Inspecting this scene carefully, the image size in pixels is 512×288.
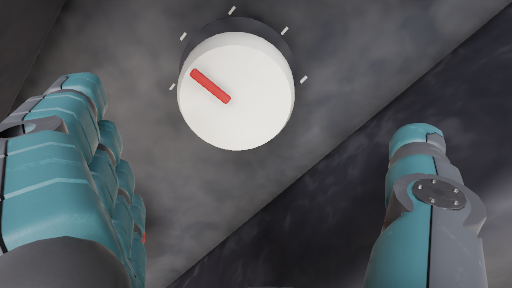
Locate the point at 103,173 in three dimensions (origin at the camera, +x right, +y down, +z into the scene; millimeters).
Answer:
(-67, 13, 122)

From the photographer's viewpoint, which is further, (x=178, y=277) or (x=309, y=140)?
(x=178, y=277)

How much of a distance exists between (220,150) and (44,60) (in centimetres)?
20.6

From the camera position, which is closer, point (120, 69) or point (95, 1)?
point (95, 1)

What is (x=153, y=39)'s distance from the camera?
10.92 inches

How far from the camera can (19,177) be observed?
0.203 ft

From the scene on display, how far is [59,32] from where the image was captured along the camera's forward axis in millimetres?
272

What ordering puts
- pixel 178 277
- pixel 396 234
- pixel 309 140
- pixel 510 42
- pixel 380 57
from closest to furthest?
pixel 396 234, pixel 510 42, pixel 380 57, pixel 309 140, pixel 178 277

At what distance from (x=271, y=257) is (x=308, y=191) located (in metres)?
0.08

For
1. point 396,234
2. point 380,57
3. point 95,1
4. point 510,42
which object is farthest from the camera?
point 380,57

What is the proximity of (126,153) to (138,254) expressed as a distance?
0.22m

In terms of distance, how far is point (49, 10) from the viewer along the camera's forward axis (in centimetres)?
21.8

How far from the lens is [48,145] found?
0.244ft

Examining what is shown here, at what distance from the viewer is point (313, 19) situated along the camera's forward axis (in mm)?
271

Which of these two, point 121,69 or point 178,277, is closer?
point 121,69

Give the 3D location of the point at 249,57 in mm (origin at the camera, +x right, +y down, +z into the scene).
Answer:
(-5, -68, 218)

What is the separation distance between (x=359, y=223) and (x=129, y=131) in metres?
0.27

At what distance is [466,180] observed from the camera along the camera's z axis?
193mm

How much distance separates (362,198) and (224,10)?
0.722 ft

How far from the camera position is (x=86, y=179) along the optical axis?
0.07 metres

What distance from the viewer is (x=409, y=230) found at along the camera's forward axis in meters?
0.10

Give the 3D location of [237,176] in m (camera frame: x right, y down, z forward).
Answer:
(-0.024, 0.043, 0.366)
